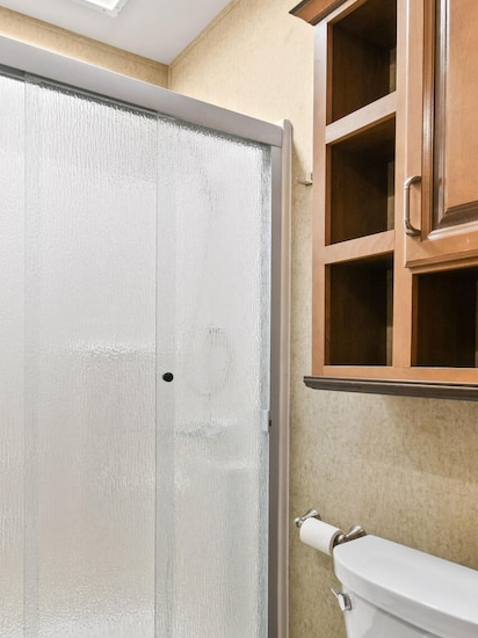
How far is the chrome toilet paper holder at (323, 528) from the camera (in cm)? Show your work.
Endpoints: (296, 517), (359, 539)
True size ≈ 16.9 cm
Size in pixels = √((359 − 296)² + (539 − 517)²) = 67 px
Focal length ≈ 530 px
Distance from the camera = focal length × true size / size in pixels = 530 × 16.9 / 67 = 133.7 cm
